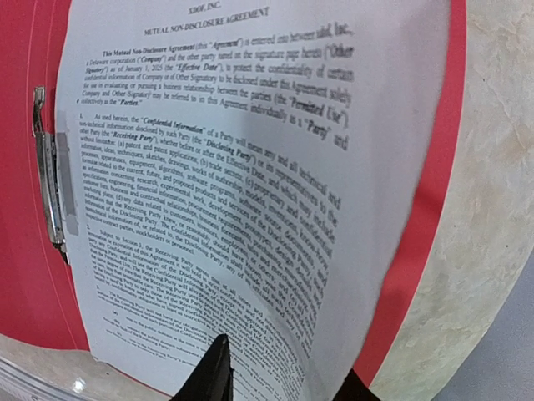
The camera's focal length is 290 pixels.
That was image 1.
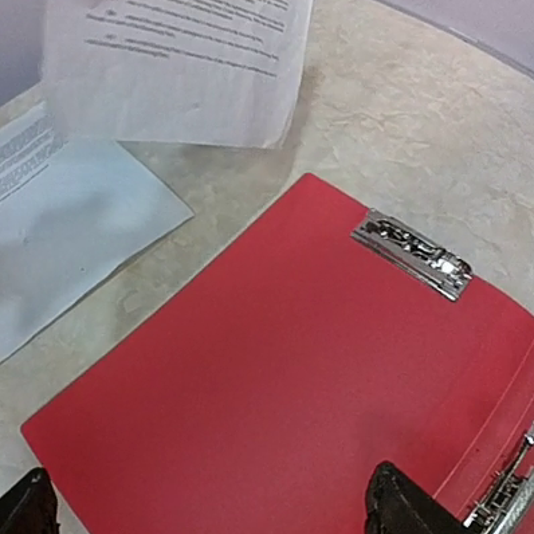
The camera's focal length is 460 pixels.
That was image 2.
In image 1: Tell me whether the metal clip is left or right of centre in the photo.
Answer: left
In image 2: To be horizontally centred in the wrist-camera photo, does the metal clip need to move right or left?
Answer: left
